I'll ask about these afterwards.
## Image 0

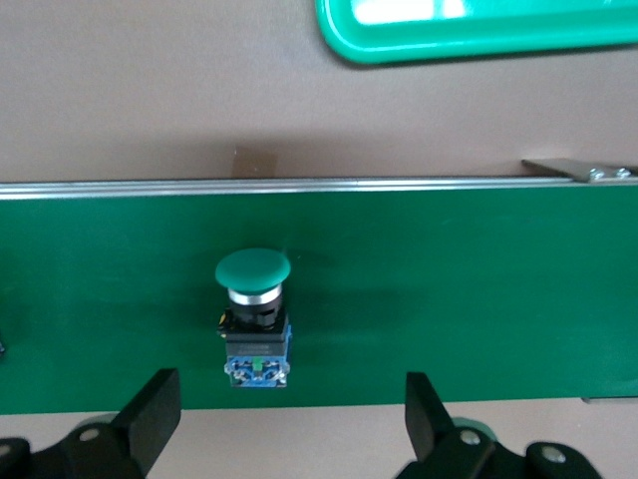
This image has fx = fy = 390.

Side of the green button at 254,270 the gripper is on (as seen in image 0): right
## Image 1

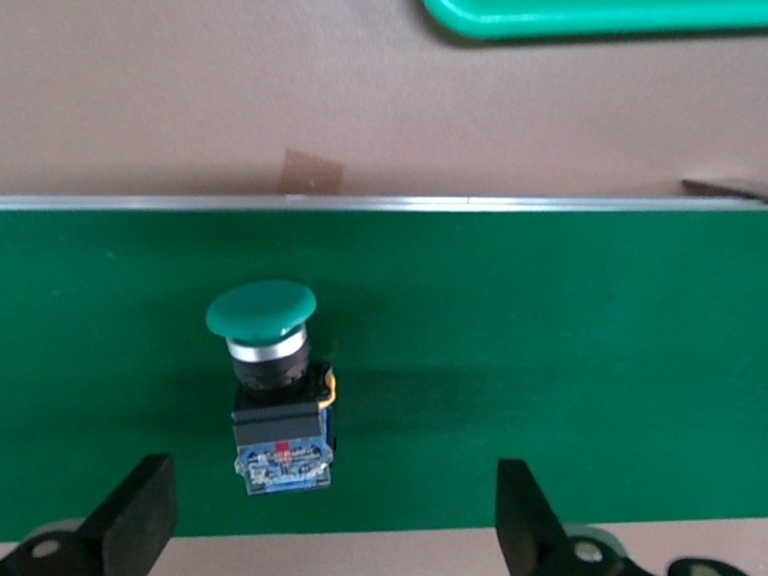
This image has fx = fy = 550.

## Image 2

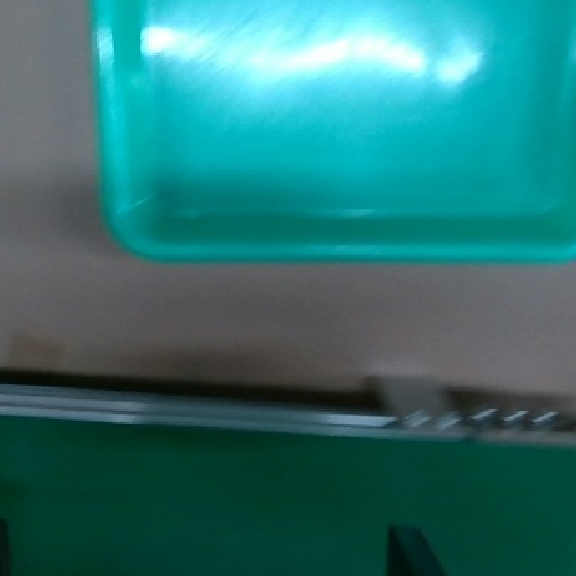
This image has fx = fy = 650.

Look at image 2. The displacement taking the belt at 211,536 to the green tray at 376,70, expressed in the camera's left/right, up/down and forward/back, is 3.2 in to the right, 9.0 in up and 0.2 in forward.
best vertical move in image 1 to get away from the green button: down
